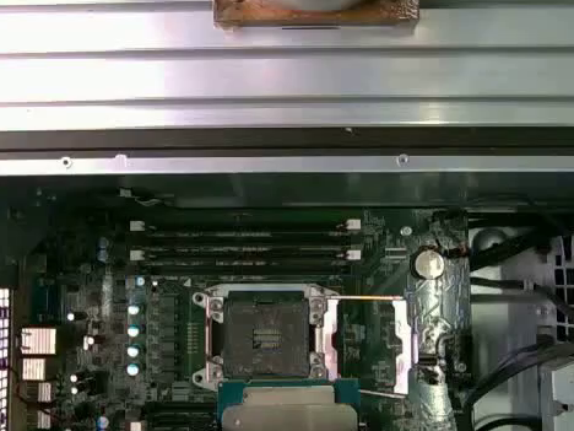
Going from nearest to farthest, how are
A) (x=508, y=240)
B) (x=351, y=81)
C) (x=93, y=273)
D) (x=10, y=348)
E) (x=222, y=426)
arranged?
1. (x=222, y=426)
2. (x=10, y=348)
3. (x=93, y=273)
4. (x=508, y=240)
5. (x=351, y=81)

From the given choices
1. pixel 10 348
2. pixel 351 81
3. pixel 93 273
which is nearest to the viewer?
pixel 10 348

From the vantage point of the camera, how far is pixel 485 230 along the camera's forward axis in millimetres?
369

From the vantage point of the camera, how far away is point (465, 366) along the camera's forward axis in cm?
33.6

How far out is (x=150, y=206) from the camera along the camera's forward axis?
344 millimetres

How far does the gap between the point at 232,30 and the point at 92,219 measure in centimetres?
18.0

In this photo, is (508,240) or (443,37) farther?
(443,37)

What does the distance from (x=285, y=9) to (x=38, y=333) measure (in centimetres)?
29.3

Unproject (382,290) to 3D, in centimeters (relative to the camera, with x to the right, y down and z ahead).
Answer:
(6.6, 5.3, 34.3)

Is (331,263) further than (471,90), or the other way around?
(471,90)

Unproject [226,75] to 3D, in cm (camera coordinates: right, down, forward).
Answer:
(-4.7, -10.7, 38.0)

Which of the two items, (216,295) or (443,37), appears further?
(443,37)

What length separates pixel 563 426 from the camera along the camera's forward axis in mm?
254

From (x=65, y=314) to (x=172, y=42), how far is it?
22.1 cm

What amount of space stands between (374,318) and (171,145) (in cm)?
20.4

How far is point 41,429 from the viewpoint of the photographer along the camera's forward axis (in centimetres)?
30.9

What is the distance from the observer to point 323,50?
0.387 metres

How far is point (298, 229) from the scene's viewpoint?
34.5 cm

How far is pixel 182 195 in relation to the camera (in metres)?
0.322

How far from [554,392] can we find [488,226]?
14.1 cm

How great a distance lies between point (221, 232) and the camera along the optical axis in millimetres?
343

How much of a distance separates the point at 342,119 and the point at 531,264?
0.177 m

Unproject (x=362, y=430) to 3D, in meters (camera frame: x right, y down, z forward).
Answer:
(0.023, 0.066, 0.146)
